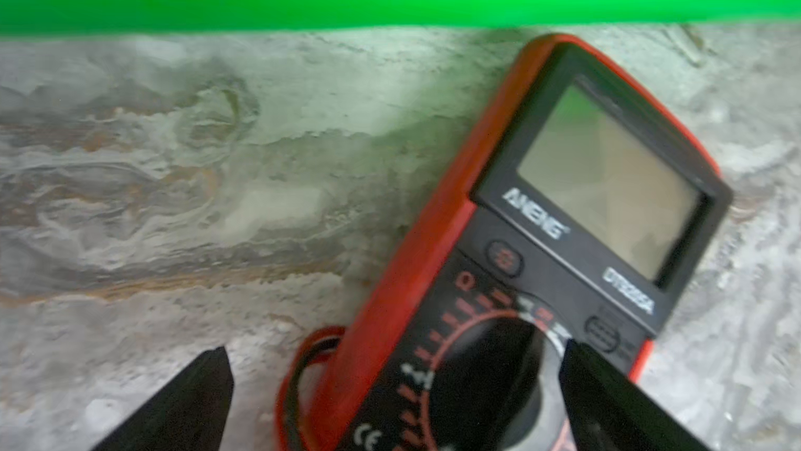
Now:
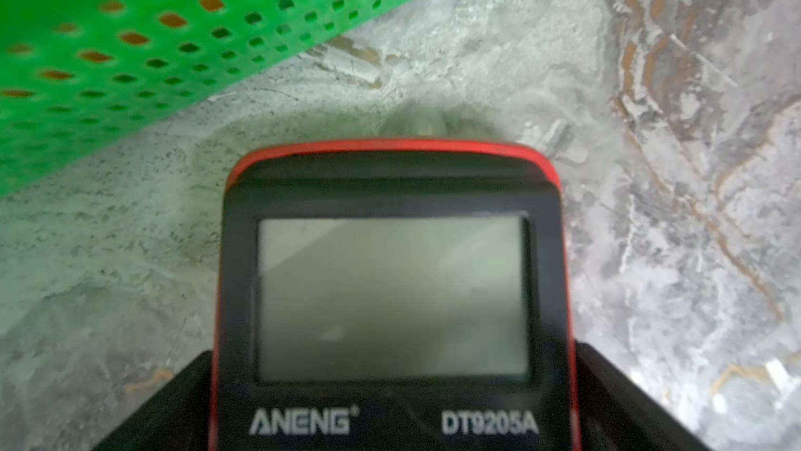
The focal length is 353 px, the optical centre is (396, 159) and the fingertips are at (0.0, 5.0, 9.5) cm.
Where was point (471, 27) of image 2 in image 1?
[762, 55]
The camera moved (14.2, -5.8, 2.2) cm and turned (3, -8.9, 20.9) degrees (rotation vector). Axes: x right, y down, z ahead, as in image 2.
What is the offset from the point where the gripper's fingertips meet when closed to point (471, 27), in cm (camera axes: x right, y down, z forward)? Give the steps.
Match in image 1: (762, 55)
Lens distortion: small
Without the rotation = (762, 55) rotated by (-3, 8.9, -20.9) degrees = (811, -96)
Shift in x = 811 - 471 = 340 px
Pixels from centre = 811 - 396 = 415 px
Depth = (focal length × move right - pixels from centre × move ahead) / shift = (353 × 14.2 - 415 × 2.2) / 340 = (5012.6 - 913) / 340 = 4099.6 / 340 = 12.1 cm
Right of the camera ≈ 2.6 cm
Down from the camera ≈ -4.2 cm
Offset = (right, down, depth) - fingertips = (2.6, -4.2, 12.1) - (0.0, 5.0, 9.5) = (2.6, -9.2, 2.6) cm
Would closing now pinch that exact spot? no
